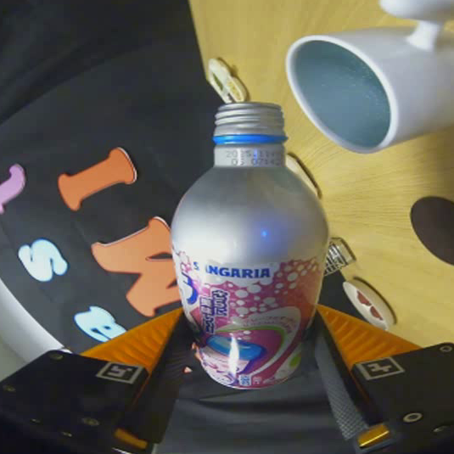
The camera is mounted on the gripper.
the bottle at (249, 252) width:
61 mm
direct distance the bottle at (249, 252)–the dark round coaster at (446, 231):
213 mm
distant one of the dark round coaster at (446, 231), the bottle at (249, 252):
The dark round coaster
